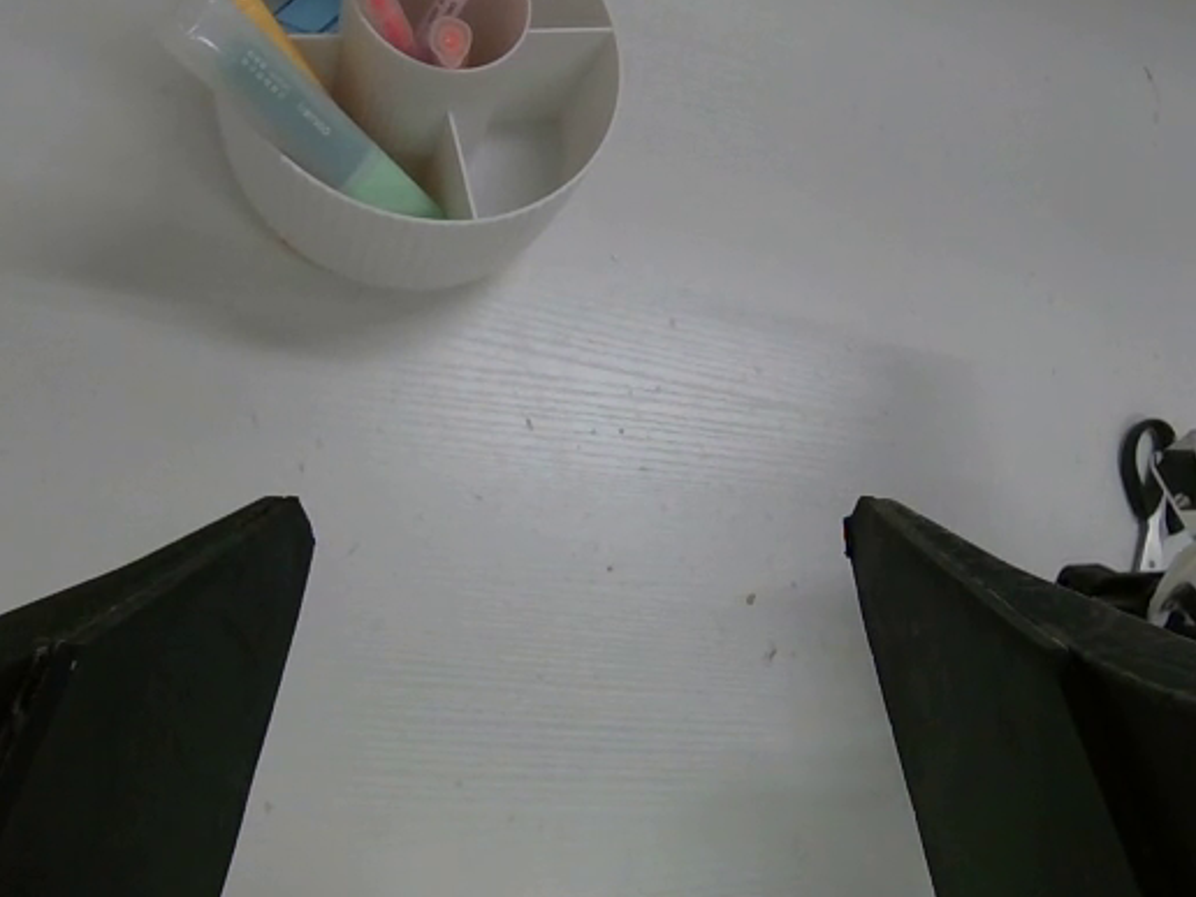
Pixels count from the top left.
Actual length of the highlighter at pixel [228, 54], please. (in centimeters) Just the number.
9

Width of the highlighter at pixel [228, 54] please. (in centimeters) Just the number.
2

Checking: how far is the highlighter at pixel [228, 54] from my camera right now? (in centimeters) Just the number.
27

